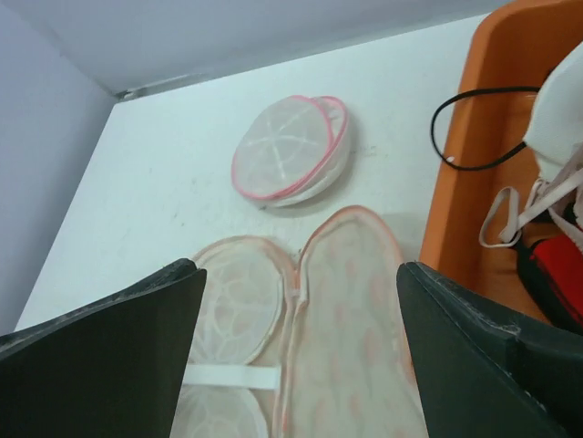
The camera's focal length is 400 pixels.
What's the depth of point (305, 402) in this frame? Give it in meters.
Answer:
Somewhere near 0.393m.
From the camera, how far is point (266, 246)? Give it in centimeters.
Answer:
49.0cm or so.
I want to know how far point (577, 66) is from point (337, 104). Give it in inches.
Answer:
I get 11.0in.
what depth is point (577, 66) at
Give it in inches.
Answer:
Approximately 12.1in.
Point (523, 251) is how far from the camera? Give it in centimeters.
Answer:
30.1cm, roughly.
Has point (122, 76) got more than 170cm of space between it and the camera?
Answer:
no
